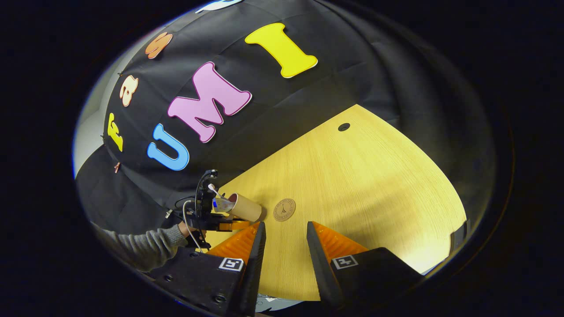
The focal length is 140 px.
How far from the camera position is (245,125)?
0.62m

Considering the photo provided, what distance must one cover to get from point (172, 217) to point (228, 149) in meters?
0.91

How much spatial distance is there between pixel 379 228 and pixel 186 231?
19.28 inches

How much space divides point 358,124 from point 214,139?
65.3 cm

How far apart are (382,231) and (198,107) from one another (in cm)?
78.6

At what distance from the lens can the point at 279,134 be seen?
0.67 m

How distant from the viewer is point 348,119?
1.710 feet

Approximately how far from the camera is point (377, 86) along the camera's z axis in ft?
1.46

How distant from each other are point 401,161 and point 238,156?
0.72 m

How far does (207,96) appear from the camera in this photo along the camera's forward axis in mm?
488

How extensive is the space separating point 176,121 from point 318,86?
0.69 meters

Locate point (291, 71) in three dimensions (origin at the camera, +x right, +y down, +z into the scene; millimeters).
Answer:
(35, -402, 446)

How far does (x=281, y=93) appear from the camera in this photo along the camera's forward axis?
1.703 feet

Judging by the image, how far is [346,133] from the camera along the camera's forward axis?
0.47 m

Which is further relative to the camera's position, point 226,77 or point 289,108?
point 289,108

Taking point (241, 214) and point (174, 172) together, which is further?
point (174, 172)

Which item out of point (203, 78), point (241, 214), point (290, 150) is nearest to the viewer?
point (241, 214)

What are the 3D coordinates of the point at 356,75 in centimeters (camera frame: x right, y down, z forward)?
(31.9, -42.5, 43.6)

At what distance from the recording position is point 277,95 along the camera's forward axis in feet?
1.73

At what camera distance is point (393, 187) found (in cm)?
23.9

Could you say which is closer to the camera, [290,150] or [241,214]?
[241,214]

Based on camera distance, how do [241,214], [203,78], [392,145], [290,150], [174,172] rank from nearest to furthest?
[392,145], [241,214], [203,78], [290,150], [174,172]

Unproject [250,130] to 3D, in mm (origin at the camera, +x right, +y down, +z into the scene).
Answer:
(-147, -170, 641)
